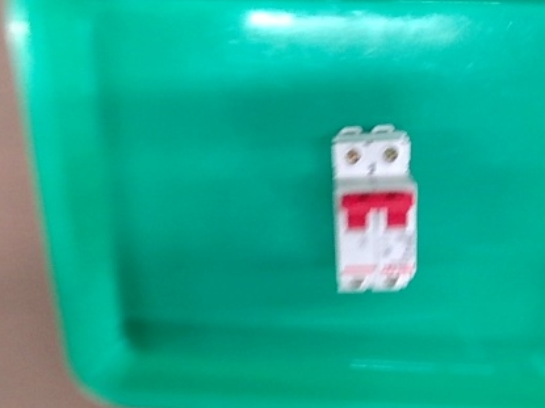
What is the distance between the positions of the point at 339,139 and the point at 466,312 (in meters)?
0.136

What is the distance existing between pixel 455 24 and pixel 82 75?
0.197 m

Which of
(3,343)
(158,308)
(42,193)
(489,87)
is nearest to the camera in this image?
(489,87)

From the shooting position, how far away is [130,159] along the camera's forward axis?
300 millimetres

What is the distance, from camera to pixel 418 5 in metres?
0.258

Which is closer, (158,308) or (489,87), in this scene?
(489,87)

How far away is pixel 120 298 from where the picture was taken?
0.325m

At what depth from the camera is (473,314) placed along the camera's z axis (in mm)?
299

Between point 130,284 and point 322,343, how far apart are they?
0.127m

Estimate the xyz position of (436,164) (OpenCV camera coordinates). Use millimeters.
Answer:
(91, -22, 278)

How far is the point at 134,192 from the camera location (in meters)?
0.305

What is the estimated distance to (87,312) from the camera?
0.308m

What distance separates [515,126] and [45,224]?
262mm

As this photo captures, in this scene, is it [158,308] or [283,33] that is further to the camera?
[158,308]

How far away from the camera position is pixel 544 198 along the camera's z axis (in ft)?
0.903

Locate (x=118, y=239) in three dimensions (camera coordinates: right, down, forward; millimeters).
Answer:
(-94, 22, 315)

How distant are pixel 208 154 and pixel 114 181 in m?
0.059

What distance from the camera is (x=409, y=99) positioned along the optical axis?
27.1 centimetres

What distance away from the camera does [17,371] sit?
1.163ft

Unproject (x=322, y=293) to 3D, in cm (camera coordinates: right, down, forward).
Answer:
(3.1, 5.5, 30.8)

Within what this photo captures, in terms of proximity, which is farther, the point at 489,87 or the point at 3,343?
the point at 3,343

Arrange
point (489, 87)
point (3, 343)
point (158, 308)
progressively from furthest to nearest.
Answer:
point (3, 343) → point (158, 308) → point (489, 87)

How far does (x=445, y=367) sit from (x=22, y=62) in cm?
29.2
